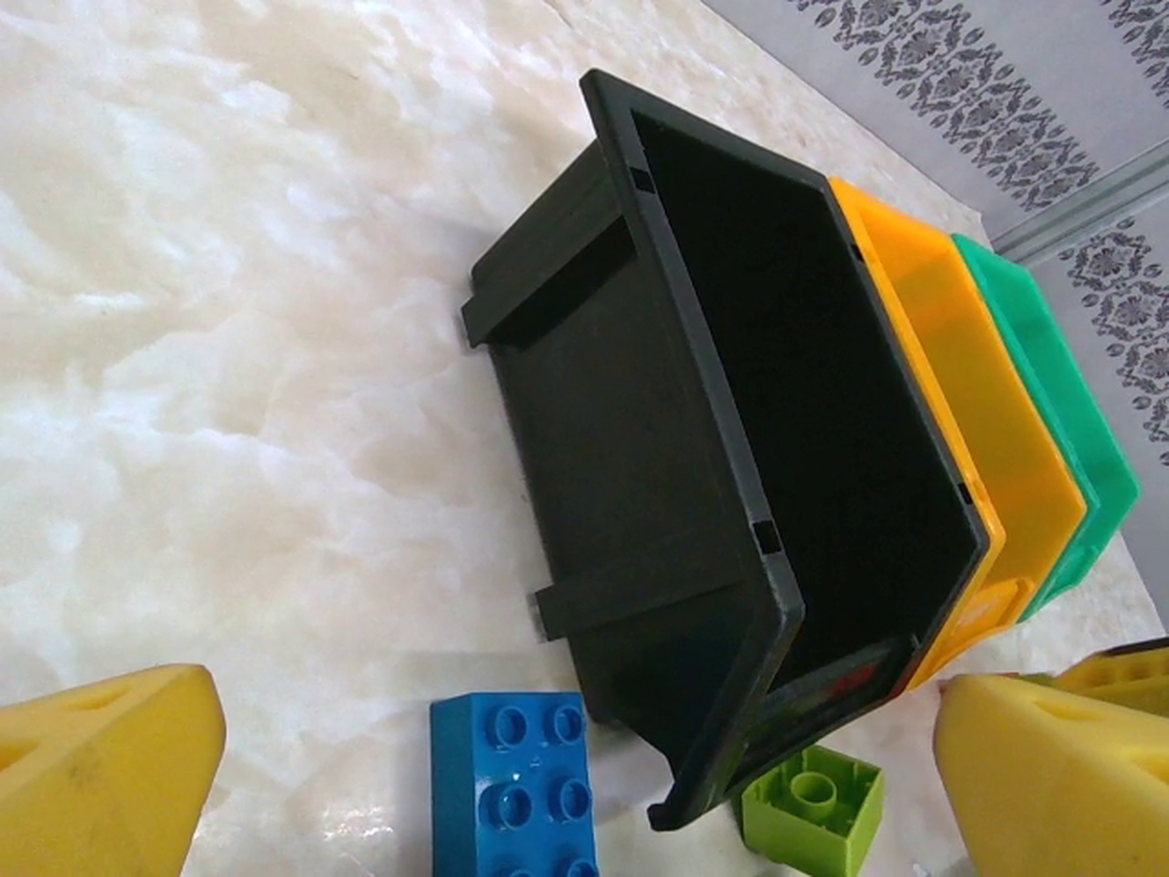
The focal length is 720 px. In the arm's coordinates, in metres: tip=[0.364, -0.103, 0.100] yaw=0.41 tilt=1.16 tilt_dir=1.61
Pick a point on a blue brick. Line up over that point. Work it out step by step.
Blue brick: pixel (508, 759)
Spot straight below the gripper: (317, 776)
Offset right in the picture ≈ 0.035 m
Offset up in the picture ≈ 0.005 m
Picture right, in the arm's axes = (cos(yaw), sin(yaw)) = (cos(0.41), sin(0.41)) = (0.917, 0.399)
Picture up, in the arm's axes = (-sin(yaw), cos(yaw)) = (-0.399, 0.917)
Move = offset right × picture right + offset up × picture up = 0.035 × (0.917, 0.399) + 0.005 × (-0.399, 0.917) = (0.030, 0.019) m
Target = tip + move = (0.364, -0.103) + (0.030, 0.019) = (0.394, -0.084) m
Length of the move = √(0.030² + 0.019²) = 0.036 m
Lined up already (within 0.02 m)? 0.036 ≥ 0.02, so no
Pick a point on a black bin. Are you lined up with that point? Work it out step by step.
Black bin: pixel (760, 528)
Spot straight below the gripper: (317, 776)
Offset right in the picture ≈ 0.051 m
Offset up in the picture ≈ 0.043 m
Picture right, in the arm's axes = (cos(yaw), sin(yaw)) = (cos(0.41), sin(0.41)) = (0.917, 0.399)
Picture up, in the arm's axes = (-sin(yaw), cos(yaw)) = (-0.399, 0.917)
Move = offset right × picture right + offset up × picture up = 0.051 × (0.917, 0.399) + 0.043 × (-0.399, 0.917) = (0.030, 0.060) m
Target = tip + move = (0.364, -0.103) + (0.030, 0.060) = (0.394, -0.043) m
Length of the move = √(0.030² + 0.060²) = 0.067 m
Lined up (within 0.02 m)? 0.067 ≥ 0.02, so no
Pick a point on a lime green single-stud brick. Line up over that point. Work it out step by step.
Lime green single-stud brick: pixel (813, 808)
Spot straight below the gripper: (317, 776)
Offset right in the picture ≈ 0.136 m
Offset up in the picture ≈ 0.001 m
Picture right, in the arm's axes = (cos(yaw), sin(yaw)) = (cos(0.41), sin(0.41)) = (0.917, 0.399)
Picture up, in the arm's axes = (-sin(yaw), cos(yaw)) = (-0.399, 0.917)
Move = offset right × picture right + offset up × picture up = 0.136 × (0.917, 0.399) + 0.001 × (-0.399, 0.917) = (0.124, 0.055) m
Target = tip + move = (0.364, -0.103) + (0.124, 0.055) = (0.488, -0.048) m
Length of the move = √(0.124² + 0.055²) = 0.136 m
Lined up already (within 0.02 m)? 0.136 ≥ 0.02, so no
